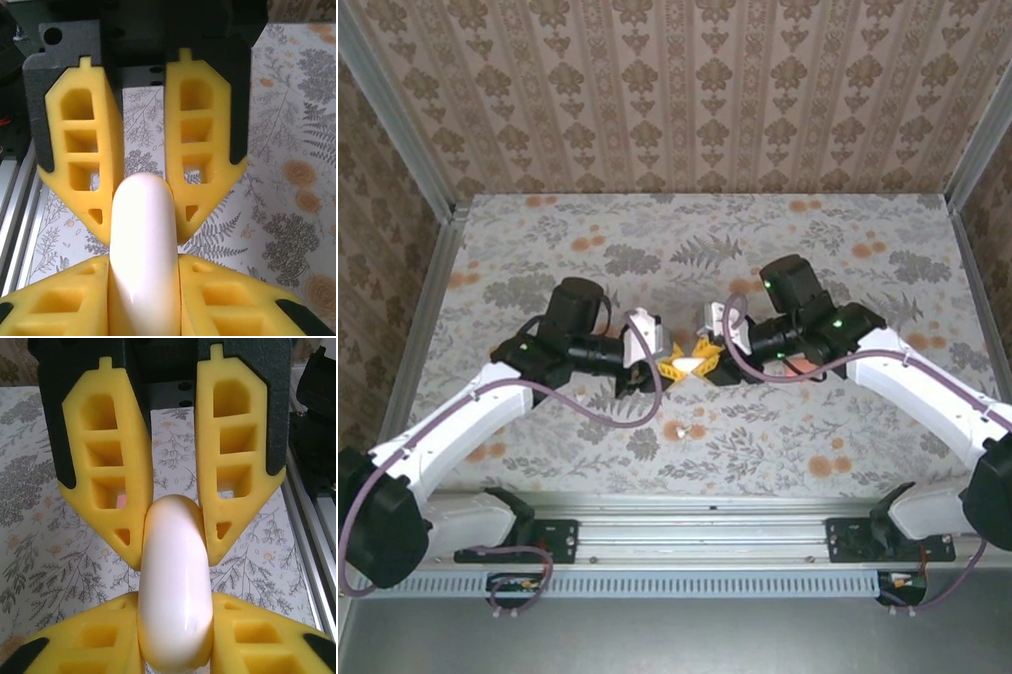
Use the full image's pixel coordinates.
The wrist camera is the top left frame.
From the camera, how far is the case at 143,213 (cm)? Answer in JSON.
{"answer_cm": 8.5}
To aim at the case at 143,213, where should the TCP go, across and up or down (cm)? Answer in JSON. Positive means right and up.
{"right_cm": 0.0, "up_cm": 2.2}
